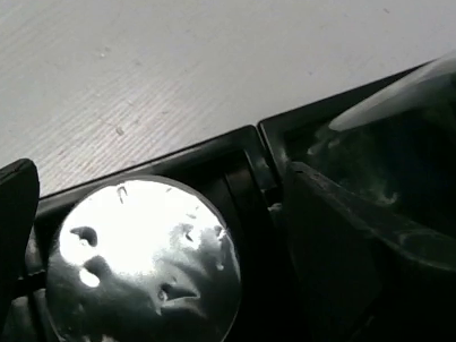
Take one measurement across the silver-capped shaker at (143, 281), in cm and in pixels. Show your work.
Real span: about 5.5 cm
Opposite edges: (45, 289), (240, 274)
Span in pixels = sqrt((240 - 45)^2 + (289 - 274)^2) = 196 px
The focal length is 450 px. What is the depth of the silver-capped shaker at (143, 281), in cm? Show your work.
Depth = focal length * real span / span in pixels = 450 * 5.5 / 196 = 12.6 cm
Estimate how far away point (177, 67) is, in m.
0.30
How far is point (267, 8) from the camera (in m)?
0.31
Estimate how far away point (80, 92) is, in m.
0.29
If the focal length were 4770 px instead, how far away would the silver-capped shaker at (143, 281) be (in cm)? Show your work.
Depth = focal length * real span / span in pixels = 4770 * 5.5 / 196 = 133.9 cm
